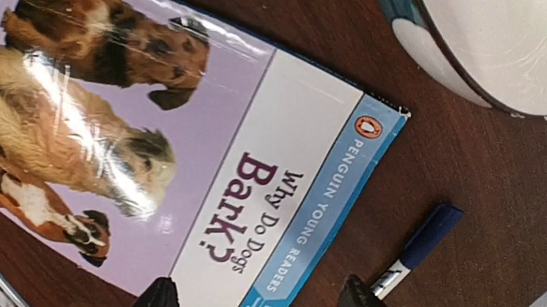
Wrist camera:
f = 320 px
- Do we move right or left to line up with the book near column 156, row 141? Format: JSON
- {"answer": "left"}
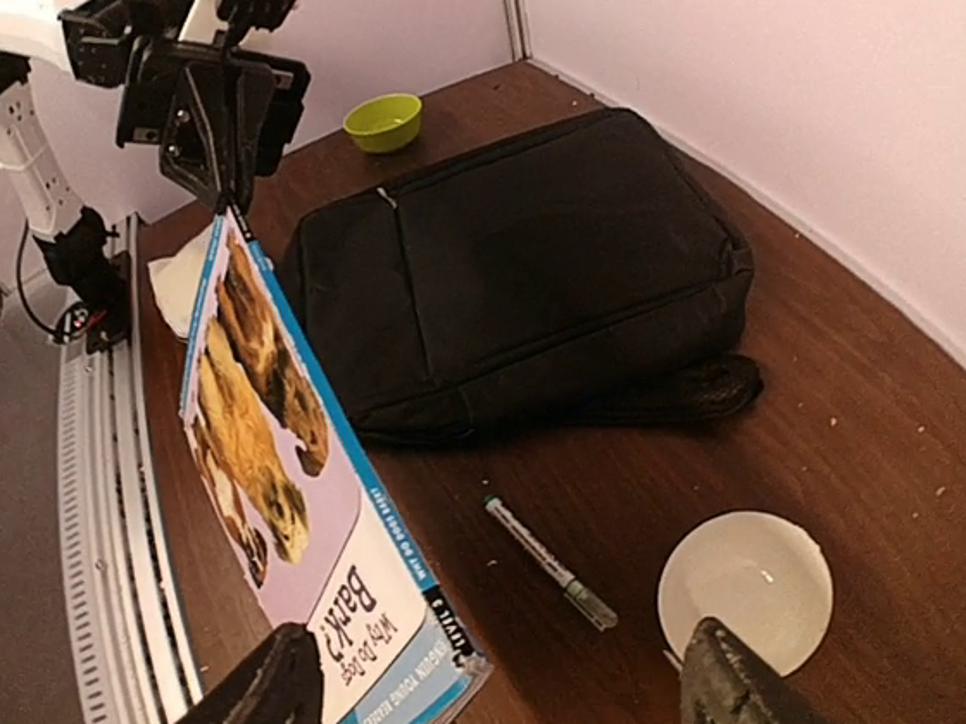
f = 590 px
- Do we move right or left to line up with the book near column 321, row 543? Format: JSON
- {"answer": "left"}
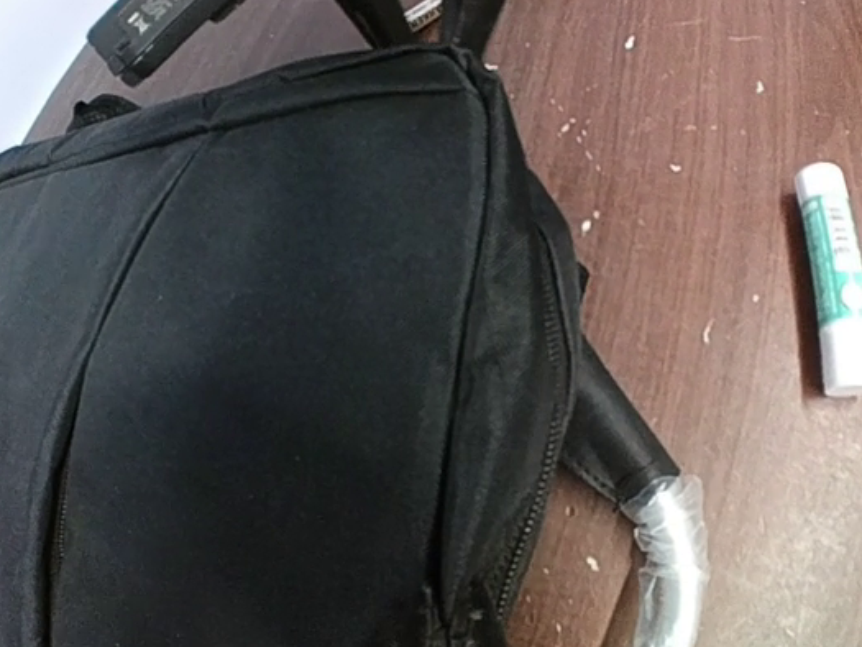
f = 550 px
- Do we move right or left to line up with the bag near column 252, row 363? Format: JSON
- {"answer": "left"}
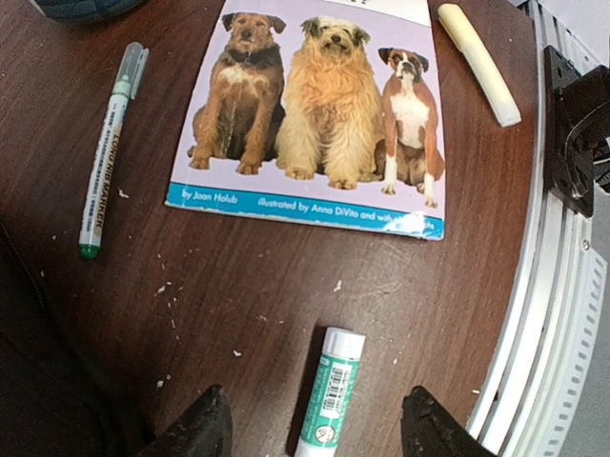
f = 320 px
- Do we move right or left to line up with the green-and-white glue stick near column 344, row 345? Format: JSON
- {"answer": "right"}
